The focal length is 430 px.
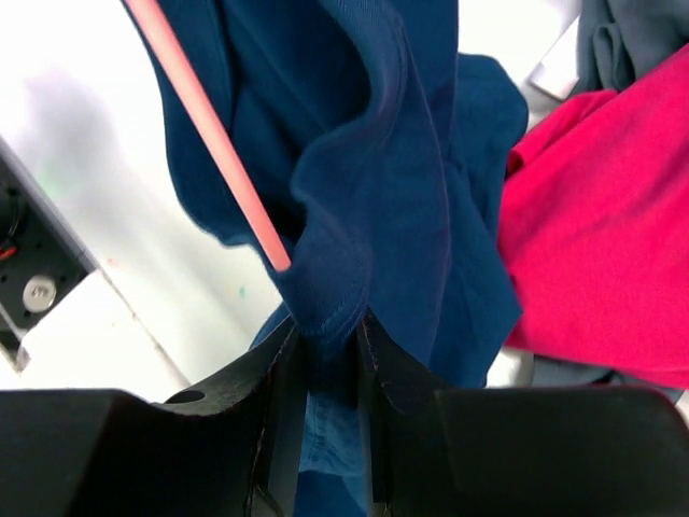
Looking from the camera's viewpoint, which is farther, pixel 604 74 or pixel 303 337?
pixel 604 74

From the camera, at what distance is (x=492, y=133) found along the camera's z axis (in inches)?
11.26

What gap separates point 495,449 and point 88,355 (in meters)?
0.374

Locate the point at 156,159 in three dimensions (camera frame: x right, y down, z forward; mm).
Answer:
(-160, -85, 355)

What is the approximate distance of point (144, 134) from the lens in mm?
361

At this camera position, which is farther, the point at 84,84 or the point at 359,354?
the point at 84,84

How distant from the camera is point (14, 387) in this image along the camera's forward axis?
0.345 metres

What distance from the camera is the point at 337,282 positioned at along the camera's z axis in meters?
0.117

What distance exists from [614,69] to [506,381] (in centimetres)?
21.7

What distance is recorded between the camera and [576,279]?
23.8 cm

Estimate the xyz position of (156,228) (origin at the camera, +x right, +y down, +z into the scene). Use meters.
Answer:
(-0.154, -0.026, 0.343)

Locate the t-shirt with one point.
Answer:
(355, 215)

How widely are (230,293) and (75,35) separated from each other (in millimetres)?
297

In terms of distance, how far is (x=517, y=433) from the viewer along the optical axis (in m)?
0.031

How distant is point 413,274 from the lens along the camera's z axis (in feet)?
0.554

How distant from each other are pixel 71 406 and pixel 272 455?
62 mm

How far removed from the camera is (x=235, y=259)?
32.6 centimetres

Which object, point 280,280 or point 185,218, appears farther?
point 185,218
